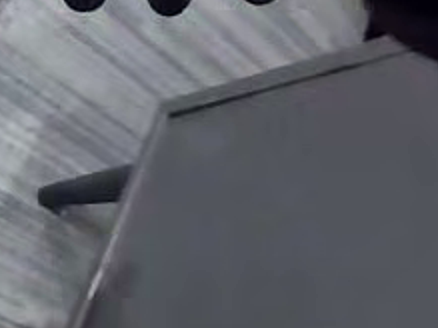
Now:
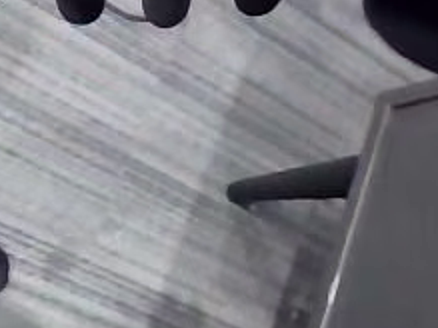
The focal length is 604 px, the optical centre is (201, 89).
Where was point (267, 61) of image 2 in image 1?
[93, 68]
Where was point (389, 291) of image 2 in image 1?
[142, 276]
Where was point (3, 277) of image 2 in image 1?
out of view
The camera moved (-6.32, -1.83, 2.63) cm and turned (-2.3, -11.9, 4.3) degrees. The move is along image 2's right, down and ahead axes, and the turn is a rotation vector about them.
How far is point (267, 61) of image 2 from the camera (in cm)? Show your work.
In image 1: (93, 68)
Lens distortion: small
Corrected for the turn = (93, 68) rotated by (2.3, 11.9, -4.3) degrees = (217, 48)
Disparity in x = 217 − 267 = -50 px
Pixels from centre = 217 − 201 = 16 px
Depth = (focal length × move right − pixels from centre × move ahead) ÷ disparity = (604 × (-6.32) − 16 × 2.63) ÷ (-50) = (-3817.28 − 42.08) ÷ (-50) = -3859.36 ÷ (-50) = 77.2 cm
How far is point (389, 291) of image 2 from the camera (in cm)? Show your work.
In image 1: (142, 276)
Lens distortion: small
Corrected for the turn = (142, 276) rotated by (2.3, 11.9, -4.3) degrees = (281, 249)
Disparity in x = 281 − 389 = -108 px
Pixels from centre = 281 − 201 = 80 px
Depth = (focal length × move right − pixels from centre × move ahead) ÷ disparity = (604 × (-6.32) − 80 × 2.63) ÷ (-108) = (-3817.28 − 210.4) ÷ (-108) = -4027.68 ÷ (-108) = 37.3 cm
